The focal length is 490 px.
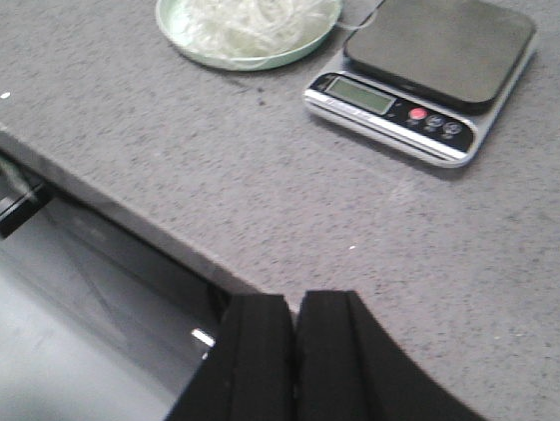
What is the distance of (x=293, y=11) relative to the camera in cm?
43.3

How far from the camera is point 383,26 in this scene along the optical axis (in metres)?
0.439

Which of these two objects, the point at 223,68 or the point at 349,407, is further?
the point at 223,68

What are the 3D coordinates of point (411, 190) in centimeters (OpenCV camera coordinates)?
(10.1, -1.5, 37.7)

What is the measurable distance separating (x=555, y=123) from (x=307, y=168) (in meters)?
0.218

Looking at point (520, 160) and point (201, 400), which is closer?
point (201, 400)

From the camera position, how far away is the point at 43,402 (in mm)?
1138

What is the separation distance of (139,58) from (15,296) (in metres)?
1.054

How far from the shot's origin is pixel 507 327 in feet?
1.026

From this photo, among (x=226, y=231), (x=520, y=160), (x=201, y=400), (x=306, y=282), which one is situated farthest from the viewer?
(x=520, y=160)

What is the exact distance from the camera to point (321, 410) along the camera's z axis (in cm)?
7.8

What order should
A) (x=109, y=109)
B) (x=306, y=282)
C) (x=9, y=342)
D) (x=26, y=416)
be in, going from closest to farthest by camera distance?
1. (x=306, y=282)
2. (x=109, y=109)
3. (x=26, y=416)
4. (x=9, y=342)

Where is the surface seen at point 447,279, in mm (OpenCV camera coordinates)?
(113, 46, 332)

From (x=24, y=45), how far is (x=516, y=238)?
1.565 feet

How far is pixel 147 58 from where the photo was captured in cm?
47.4

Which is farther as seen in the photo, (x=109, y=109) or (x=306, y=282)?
(x=109, y=109)

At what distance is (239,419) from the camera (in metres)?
0.074

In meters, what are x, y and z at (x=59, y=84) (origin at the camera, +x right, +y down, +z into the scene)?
(-0.202, -0.115, 0.452)

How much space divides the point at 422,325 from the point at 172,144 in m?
0.239

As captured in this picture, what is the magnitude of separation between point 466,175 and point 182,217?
0.222 metres

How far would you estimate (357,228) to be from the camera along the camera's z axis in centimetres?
35.6

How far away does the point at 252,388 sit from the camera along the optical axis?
0.080 m

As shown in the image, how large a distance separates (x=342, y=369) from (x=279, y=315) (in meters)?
0.019
